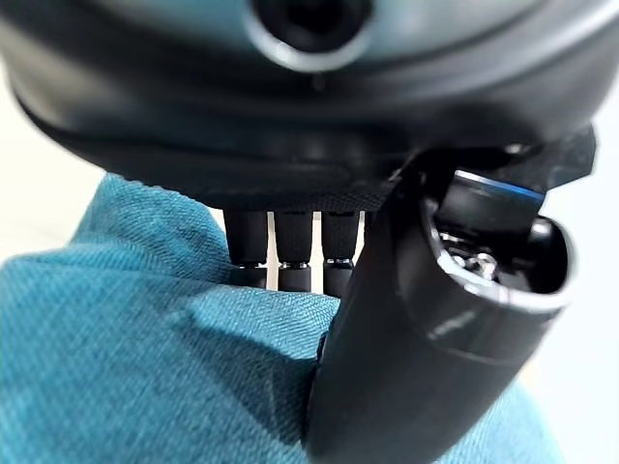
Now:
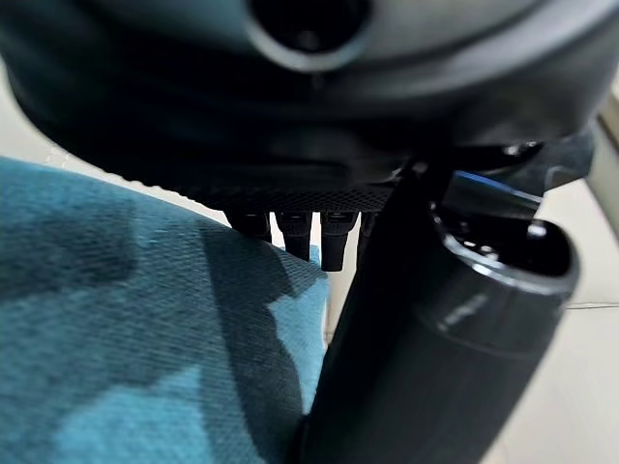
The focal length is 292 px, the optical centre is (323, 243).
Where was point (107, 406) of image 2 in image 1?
out of view
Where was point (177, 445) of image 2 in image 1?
out of view
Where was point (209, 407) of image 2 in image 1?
out of view
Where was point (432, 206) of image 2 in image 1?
on the gripper
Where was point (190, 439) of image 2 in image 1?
out of view
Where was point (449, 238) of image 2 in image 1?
on the gripper
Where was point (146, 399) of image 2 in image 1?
out of view
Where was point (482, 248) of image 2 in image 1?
on the gripper
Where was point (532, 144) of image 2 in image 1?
on the gripper
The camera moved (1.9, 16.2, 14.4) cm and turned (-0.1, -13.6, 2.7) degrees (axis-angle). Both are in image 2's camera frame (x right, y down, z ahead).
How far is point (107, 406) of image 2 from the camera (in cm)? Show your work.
In image 1: out of view, so can't triangulate
Estimated depth ≈ 6.6 cm
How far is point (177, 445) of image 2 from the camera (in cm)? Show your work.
In image 1: out of view, so can't triangulate
Estimated depth ≈ 7.0 cm
